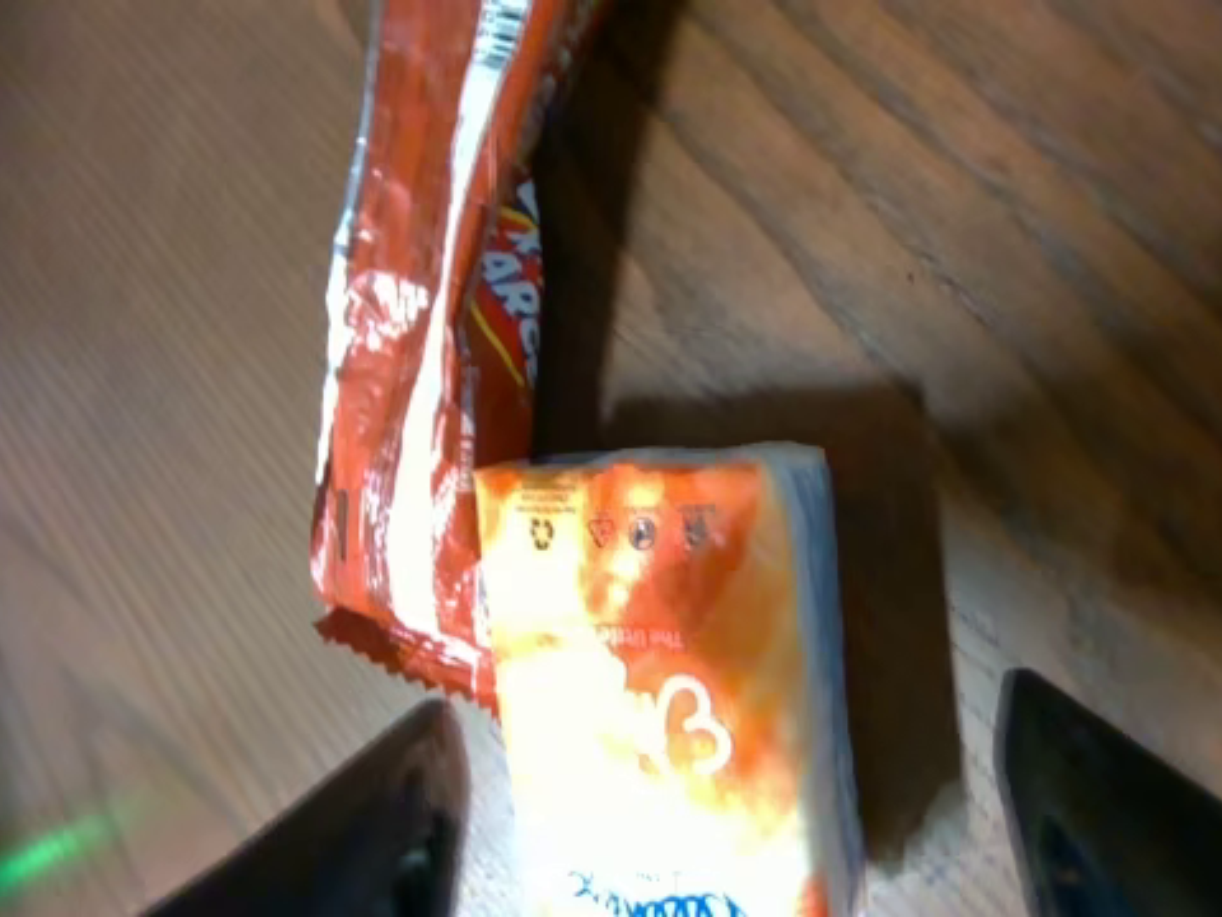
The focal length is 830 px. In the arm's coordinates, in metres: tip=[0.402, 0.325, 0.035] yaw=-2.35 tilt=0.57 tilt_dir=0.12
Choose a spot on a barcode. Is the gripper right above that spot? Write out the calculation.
Barcode: pixel (497, 54)
Spot straight below the gripper: (748, 720)
Offset right in the picture ≈ -0.039 m
Offset up in the picture ≈ 0.089 m
Picture right, in the arm's axes = (cos(yaw), sin(yaw)) = (cos(-2.35), sin(-2.35)) = (-0.703, -0.711)
Picture up, in the arm's axes = (-sin(yaw), cos(yaw)) = (0.711, -0.703)
Move = offset right × picture right + offset up × picture up = -0.039 × (-0.703, -0.711) + 0.089 × (0.711, -0.703) = (0.091, -0.035) m
Target = tip + move = (0.402, 0.325) + (0.091, -0.035) = (0.493, 0.290) m
Distance to move = √(0.091² + (-0.035)²) = 0.097 m
Lined up (within 0.02 m)? 0.097 ≥ 0.02, so no
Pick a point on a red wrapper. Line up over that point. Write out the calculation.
Red wrapper: pixel (436, 291)
Spot straight below the gripper: (748, 720)
Offset right in the picture ≈ -0.053 m
Offset up in the picture ≈ 0.057 m
Picture right, in the arm's axes = (cos(yaw), sin(yaw)) = (cos(-2.35), sin(-2.35)) = (-0.703, -0.711)
Picture up, in the arm's axes = (-sin(yaw), cos(yaw)) = (0.711, -0.703)
Move = offset right × picture right + offset up × picture up = -0.053 × (-0.703, -0.711) + 0.057 × (0.711, -0.703) = (0.078, -0.002) m
Target = tip + move = (0.402, 0.325) + (0.078, -0.002) = (0.480, 0.323) m
Distance to move = √(0.078² + (-0.002)²) = 0.078 m
Lined up before moving (within 0.02 m)? 0.078 ≥ 0.02, so no
